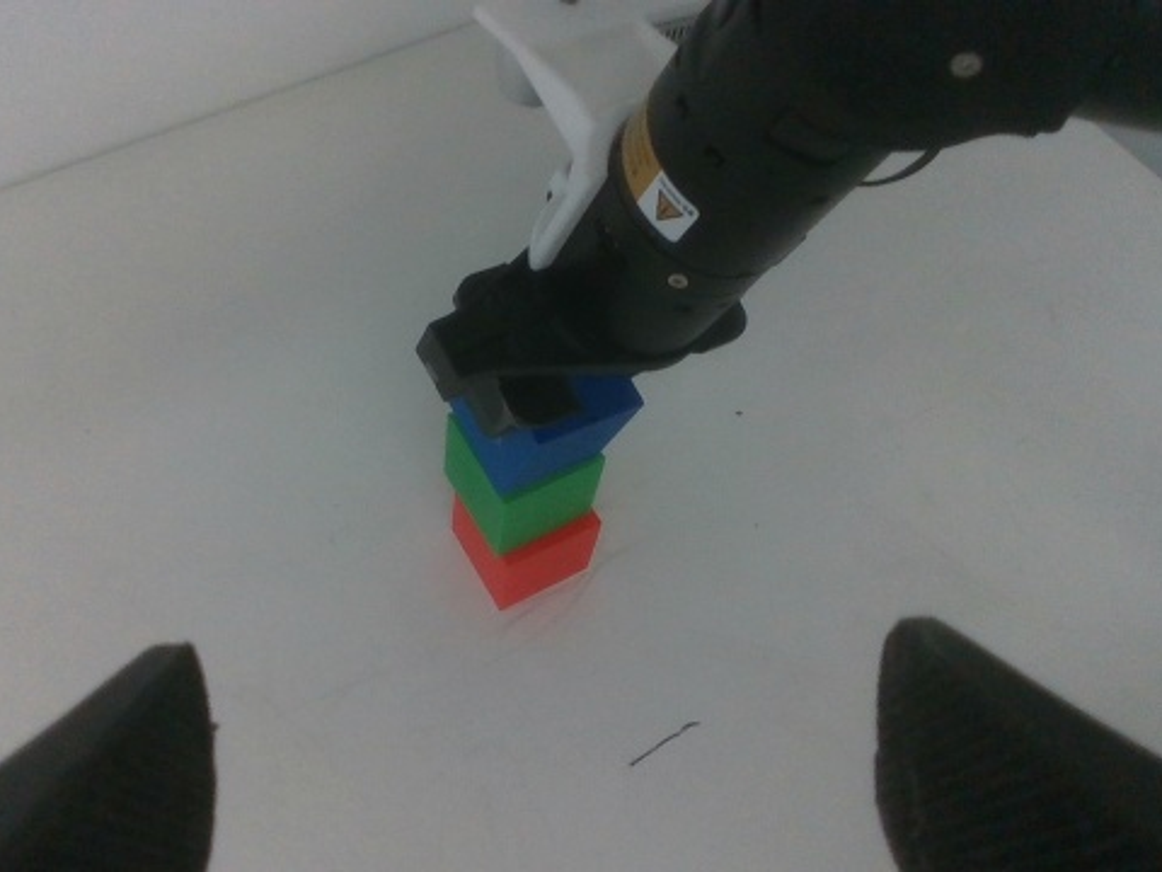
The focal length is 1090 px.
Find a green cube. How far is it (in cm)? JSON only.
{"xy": [521, 517], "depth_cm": 45.6}
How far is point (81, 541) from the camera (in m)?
0.536
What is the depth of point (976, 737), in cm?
9.6
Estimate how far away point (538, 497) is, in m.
0.446
